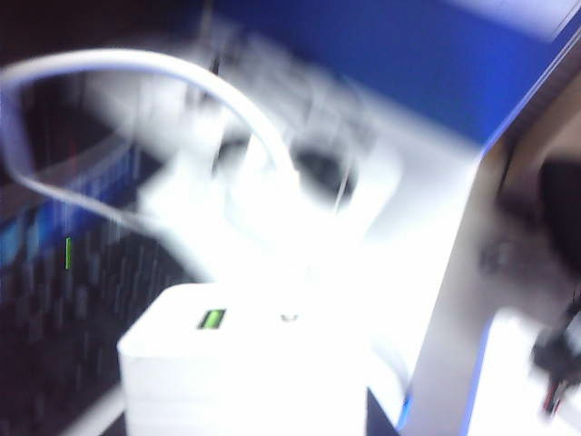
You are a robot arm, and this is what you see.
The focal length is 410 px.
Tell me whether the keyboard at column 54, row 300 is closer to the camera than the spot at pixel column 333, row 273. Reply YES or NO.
YES.

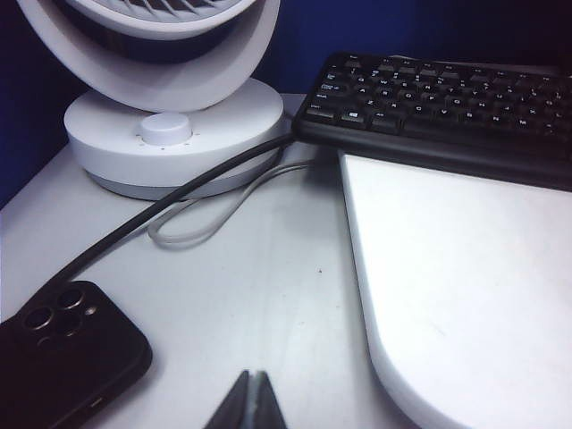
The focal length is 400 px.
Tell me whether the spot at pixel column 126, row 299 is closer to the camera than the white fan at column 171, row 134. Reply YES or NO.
YES.

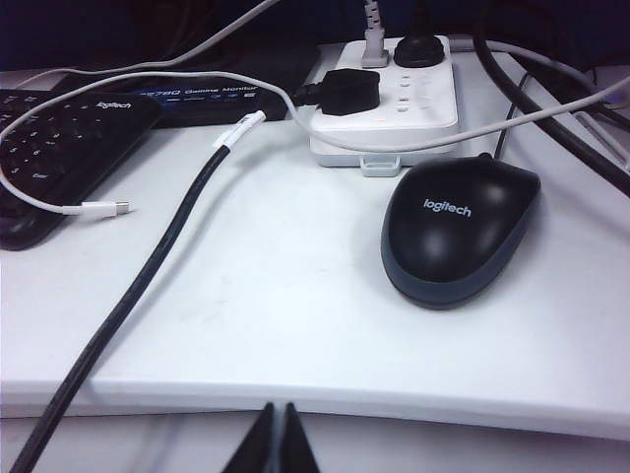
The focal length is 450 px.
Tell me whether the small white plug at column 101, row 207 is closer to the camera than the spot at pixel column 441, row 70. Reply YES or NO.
YES.

